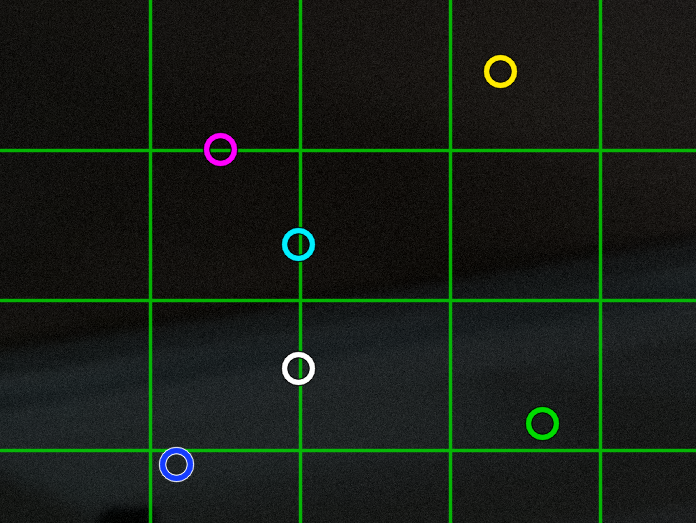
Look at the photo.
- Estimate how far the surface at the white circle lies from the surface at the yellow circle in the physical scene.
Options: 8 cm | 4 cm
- 8 cm
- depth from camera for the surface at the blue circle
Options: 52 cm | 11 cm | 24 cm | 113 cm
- 24 cm
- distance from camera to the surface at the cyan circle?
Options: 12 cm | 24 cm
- 24 cm
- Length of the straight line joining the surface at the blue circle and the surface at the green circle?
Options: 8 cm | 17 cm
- 8 cm
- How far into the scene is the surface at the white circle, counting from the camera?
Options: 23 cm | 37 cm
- 23 cm
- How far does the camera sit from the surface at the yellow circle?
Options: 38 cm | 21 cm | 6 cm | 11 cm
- 21 cm
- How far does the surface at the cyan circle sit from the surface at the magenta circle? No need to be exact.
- 3 cm
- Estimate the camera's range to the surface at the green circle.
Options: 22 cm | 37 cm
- 22 cm
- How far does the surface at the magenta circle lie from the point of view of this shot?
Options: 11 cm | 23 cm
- 23 cm
